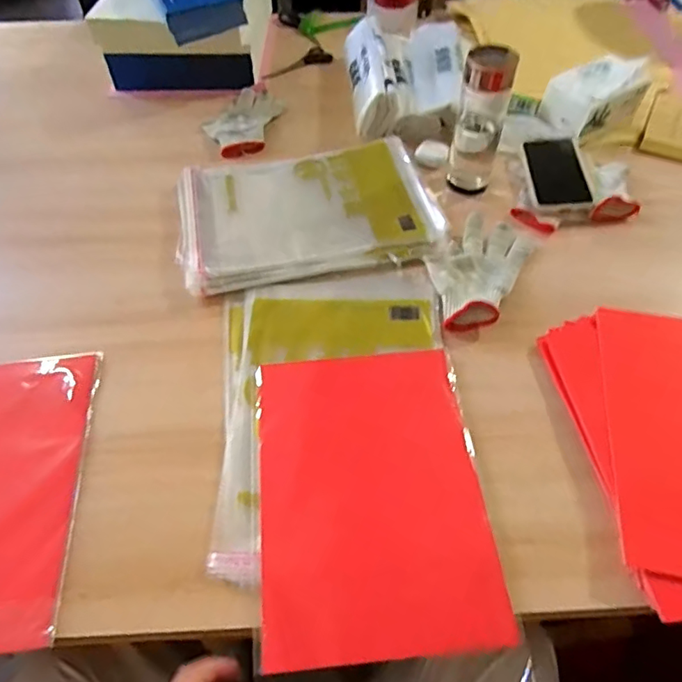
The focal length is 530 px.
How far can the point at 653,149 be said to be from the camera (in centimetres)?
84.0

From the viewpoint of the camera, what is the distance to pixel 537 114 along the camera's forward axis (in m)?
0.87

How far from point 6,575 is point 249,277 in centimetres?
39.0

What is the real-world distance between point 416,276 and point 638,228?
33.1 cm

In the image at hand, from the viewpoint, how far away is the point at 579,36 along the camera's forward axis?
1.06 meters

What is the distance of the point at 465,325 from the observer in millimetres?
619

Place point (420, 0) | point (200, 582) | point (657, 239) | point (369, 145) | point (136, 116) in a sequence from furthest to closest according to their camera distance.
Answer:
point (420, 0)
point (136, 116)
point (369, 145)
point (657, 239)
point (200, 582)

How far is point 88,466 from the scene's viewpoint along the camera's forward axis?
1.711ft

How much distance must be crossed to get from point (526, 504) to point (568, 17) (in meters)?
1.05

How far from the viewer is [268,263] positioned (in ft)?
2.22

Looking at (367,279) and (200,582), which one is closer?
(200,582)

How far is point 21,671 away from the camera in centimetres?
52.1

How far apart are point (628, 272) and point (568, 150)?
246 mm

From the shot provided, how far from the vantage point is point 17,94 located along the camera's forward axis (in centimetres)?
96.2

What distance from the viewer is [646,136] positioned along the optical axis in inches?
33.46

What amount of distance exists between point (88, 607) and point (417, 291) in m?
0.47

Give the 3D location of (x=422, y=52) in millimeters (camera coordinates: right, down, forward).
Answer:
(142, -506, 924)

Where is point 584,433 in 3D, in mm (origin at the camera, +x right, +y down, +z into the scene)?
(241, 92, 522)

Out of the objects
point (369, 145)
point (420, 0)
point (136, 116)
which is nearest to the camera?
point (369, 145)

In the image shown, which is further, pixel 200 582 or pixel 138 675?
pixel 138 675

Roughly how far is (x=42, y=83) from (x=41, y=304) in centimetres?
58.3

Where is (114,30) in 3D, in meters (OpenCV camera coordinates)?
(-0.385, -0.529, 0.897)

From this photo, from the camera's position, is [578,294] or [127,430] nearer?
[127,430]
